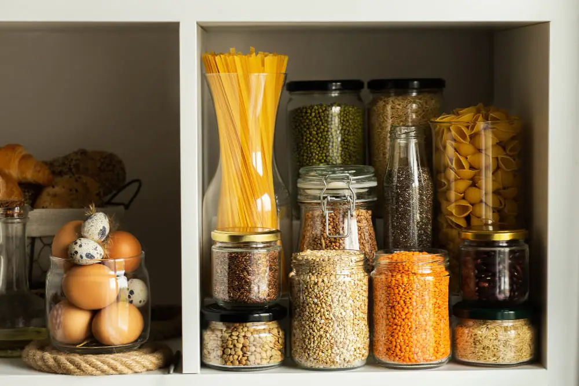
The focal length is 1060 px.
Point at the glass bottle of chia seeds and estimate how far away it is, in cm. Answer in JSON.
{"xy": [408, 190], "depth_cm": 117.1}
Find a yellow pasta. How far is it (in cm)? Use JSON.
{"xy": [246, 134], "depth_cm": 116.3}
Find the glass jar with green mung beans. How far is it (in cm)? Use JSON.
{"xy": [325, 124], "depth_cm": 120.7}
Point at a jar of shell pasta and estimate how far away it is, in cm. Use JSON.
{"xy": [475, 173], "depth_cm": 116.2}
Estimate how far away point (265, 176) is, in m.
1.174
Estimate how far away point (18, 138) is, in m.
1.349
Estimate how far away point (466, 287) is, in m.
1.144
